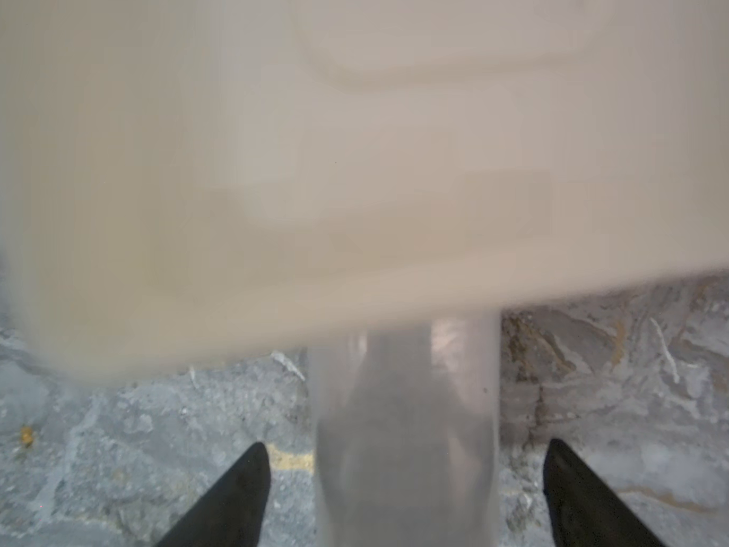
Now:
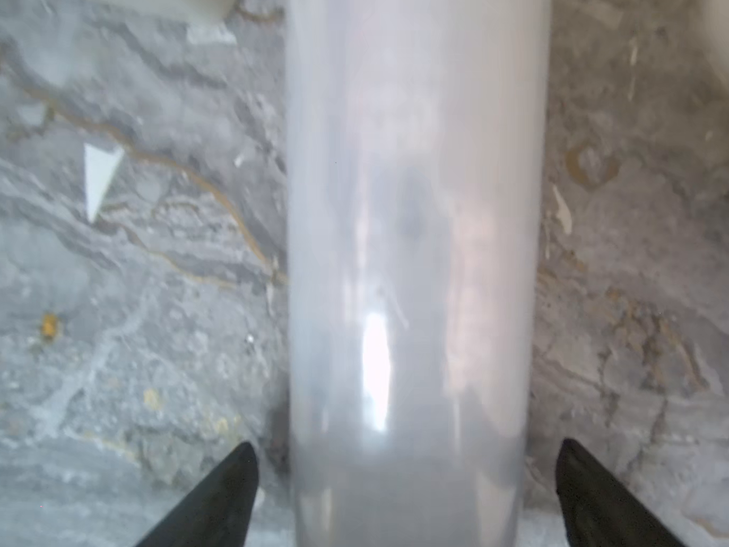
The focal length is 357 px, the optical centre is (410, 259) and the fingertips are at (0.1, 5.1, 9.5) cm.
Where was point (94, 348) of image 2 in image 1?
[65, 446]
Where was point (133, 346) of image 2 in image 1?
[95, 437]
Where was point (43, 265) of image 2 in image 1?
[11, 389]
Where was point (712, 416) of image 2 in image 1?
[585, 392]
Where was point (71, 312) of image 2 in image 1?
[41, 421]
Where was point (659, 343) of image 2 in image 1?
[522, 341]
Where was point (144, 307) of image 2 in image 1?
[96, 404]
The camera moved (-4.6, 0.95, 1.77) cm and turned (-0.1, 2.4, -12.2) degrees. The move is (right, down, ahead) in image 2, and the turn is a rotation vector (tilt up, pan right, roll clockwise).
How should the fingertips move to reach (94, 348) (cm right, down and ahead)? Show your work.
In image 1: (65, 446)
Lens distortion: small
Without the rotation = (65, 446) rotated by (0.1, -2.4, 12.2) degrees = (1, 371)
Disparity in x = 1 − 94 = -93 px
Pixels from centre = 1 − 410 = -409 px
Depth = (focal length × move right − pixels from centre × move ahead) ÷ disparity = (357 × (-4.6) − (-409) × 1.77) ÷ (-93) = (-1642.2 − (-723.93)) ÷ (-93) = -918.27 ÷ (-93) = 9.9 cm
Right of the camera ≈ -8.7 cm
Down from the camera ≈ 2.3 cm
From the fingertips = (right, down, depth) − fingertips = (-8.7, 2.3, 9.9) − (0.1, 5.1, 9.5) = (-8.8, -2.8, 0.4) cm
Between the fingers? no
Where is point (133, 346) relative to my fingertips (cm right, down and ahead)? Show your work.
In image 1: (95, 437)
Lens distortion: small
Without the rotation = (95, 437) rotated by (0.1, -2.4, 12.2) degrees = (35, 369)
Disparity in x = 35 − 133 = -98 px
Pixels from centre = 35 − 410 = -375 px
Depth = (focal length × move right − pixels from centre × move ahead) ÷ disparity = (357 × (-4.6) − (-375) × 1.77) ÷ (-98) = (-1642.2 − (-663.75)) ÷ (-98) = -978.45 ÷ (-98) = 10.0 cm
Right of the camera = (x − centre x) × depth ÷ focal length = (133 − 410) × 10.0 ÷ 357 = -7.8 cm
Down from the camera = (y − centre y) × depth ÷ focal length = (346 − 259) × 10.0 ÷ 357 = 2.4 cm
From the fingertips = (right, down, depth) − fingertips = (-7.8, 2.4, 10.0) − (0.1, 5.1, 9.5) = (-7.9, -2.7, 0.5) cm
Between the fingers? no
